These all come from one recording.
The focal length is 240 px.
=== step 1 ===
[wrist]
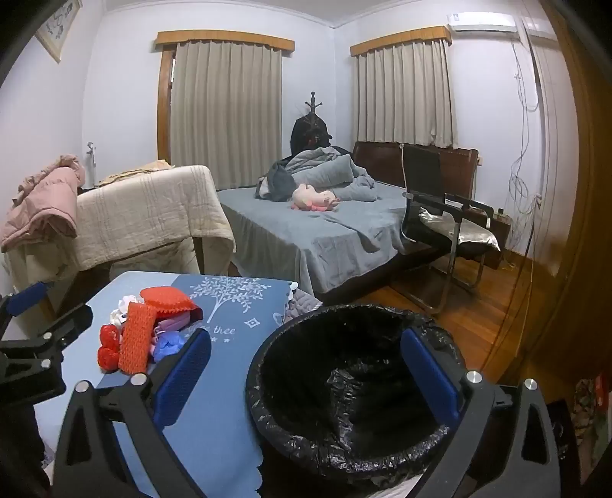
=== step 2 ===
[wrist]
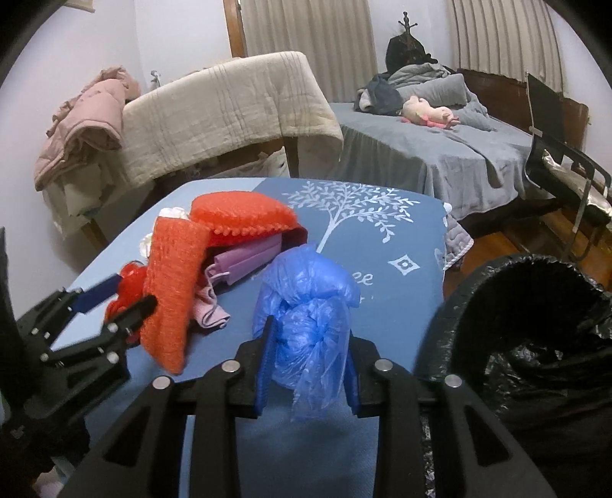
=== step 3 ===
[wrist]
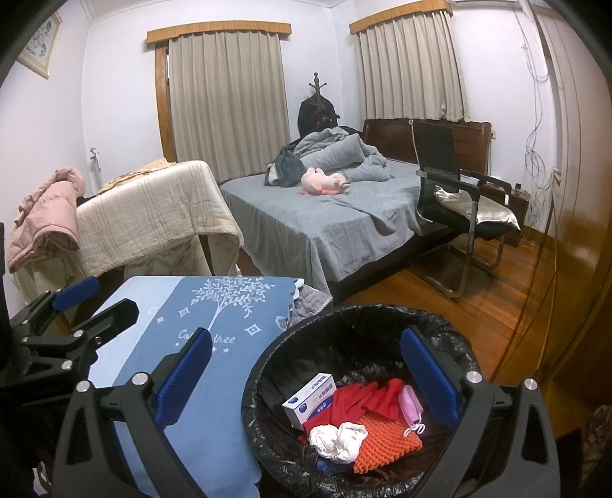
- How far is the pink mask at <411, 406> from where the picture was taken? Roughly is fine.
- Approx. 293 mm
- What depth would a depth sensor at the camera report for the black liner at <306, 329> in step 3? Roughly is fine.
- Approx. 400 mm
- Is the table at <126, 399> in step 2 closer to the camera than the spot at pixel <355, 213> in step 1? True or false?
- True
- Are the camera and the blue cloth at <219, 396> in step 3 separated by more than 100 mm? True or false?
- True
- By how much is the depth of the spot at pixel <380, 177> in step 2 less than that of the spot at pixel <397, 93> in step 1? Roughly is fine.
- 1276 mm
